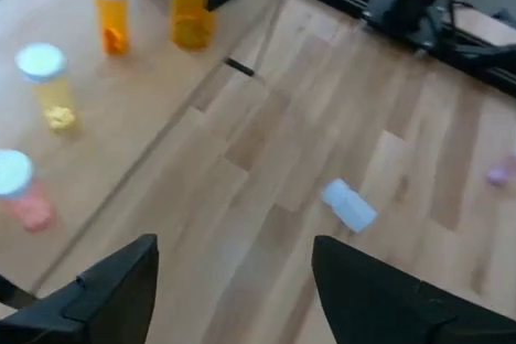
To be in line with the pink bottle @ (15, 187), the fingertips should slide 11 cm to the left.
